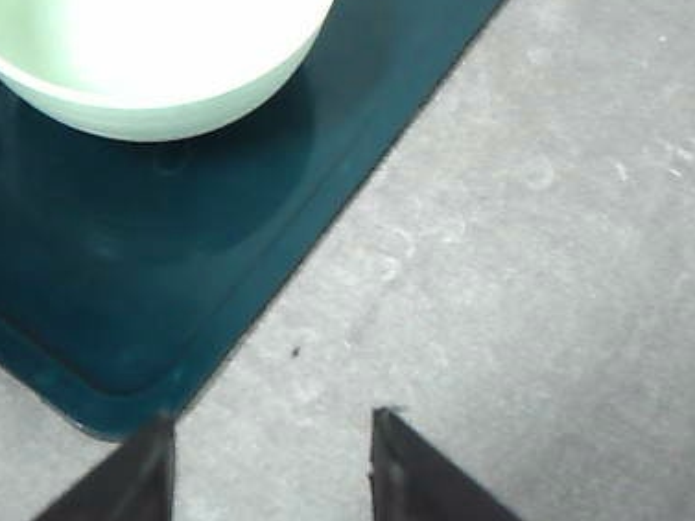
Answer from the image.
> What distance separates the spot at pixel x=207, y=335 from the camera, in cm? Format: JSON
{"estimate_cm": 27.6}
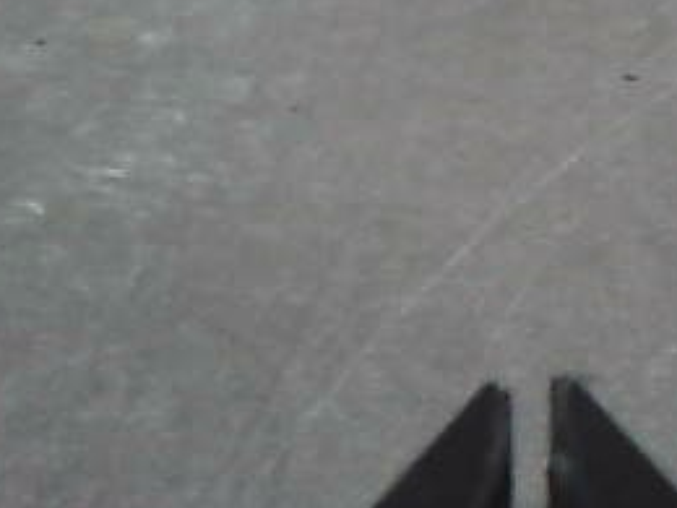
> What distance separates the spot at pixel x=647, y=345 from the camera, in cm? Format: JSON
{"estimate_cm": 32.4}
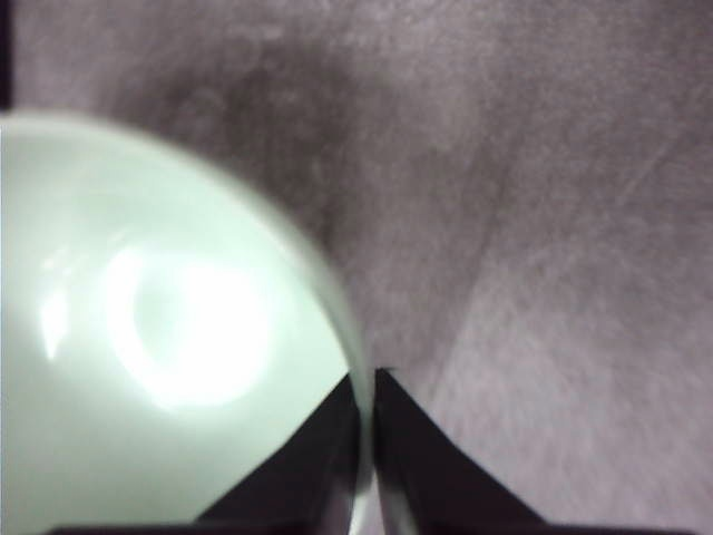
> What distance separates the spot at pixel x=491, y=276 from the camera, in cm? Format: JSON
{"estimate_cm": 15.6}
